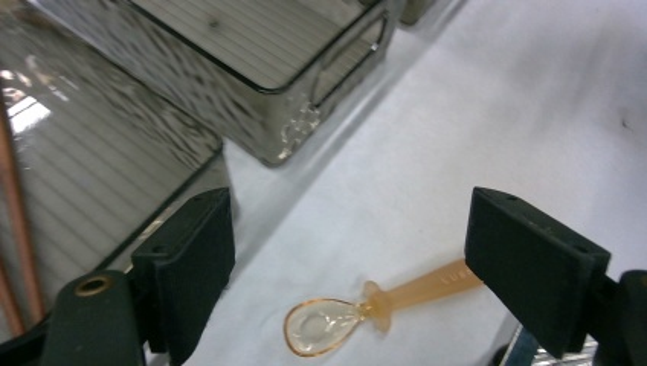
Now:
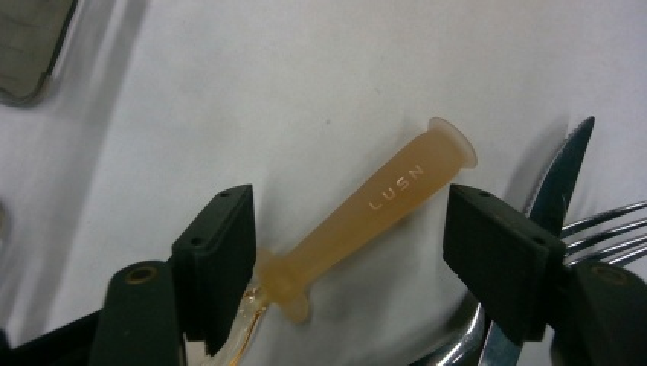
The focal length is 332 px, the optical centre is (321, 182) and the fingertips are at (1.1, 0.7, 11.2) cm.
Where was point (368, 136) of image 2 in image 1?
[441, 247]
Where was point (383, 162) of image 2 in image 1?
[448, 262]
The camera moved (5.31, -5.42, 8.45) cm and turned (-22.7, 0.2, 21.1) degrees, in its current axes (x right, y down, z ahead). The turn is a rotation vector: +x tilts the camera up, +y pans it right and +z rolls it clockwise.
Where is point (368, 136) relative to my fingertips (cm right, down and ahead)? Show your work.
In image 1: (441, 247)
Lens distortion: small
Corrected for the turn = (441, 247) rotated by (22.7, -0.2, -21.1) degrees = (434, 67)
Disparity in y = 67 - 136 = -69 px
Pixels from centre = 67 - 182 = -115 px
Depth = (focal length × move down - pixels from centre × move ahead) / disparity = (332 × (-5.42) - (-115) × 8.45) / (-69) = (-1799.44 - (-971.75)) / (-69) = -827.69 / (-69) = 12.0 cm
Right of the camera = (x - centre x) × depth / focal length = (368 - 321) × 12.0 / 332 = 1.7 cm
Down from the camera = (y - centre y) × depth / focal length = (136 - 182) × 12.0 / 332 = -1.7 cm
From the fingertips = (right, down, depth) - fingertips = (1.7, -1.7, 12.0) - (1.1, 0.7, 11.2) = (0.6, -2.4, 0.8) cm
Between the fingers? no
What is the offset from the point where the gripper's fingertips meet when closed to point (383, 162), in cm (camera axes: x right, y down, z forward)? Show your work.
In image 1: (448, 262)
Lens distortion: small
Corrected for the turn = (448, 262) rotated by (22.7, -0.2, -21.1) degrees = (444, 80)
Disparity in y = 80 - 162 = -82 px
Pixels from centre = 80 - 182 = -102 px
Depth = (focal length × move down - pixels from centre × move ahead) / disparity = (332 × (-5.42) - (-102) × 8.45) / (-82) = (-1799.44 - (-861.9)) / (-82) = -937.54 / (-82) = 11.4 cm
Right of the camera = (x - centre x) × depth / focal length = (383 - 321) × 11.4 / 332 = 2.1 cm
Down from the camera = (y - centre y) × depth / focal length = (162 - 182) × 11.4 / 332 = -0.7 cm
From the fingertips = (right, down, depth) - fingertips = (2.1, -0.7, 11.4) - (1.1, 0.7, 11.2) = (1.0, -1.4, 0.2) cm
Between the fingers? maybe
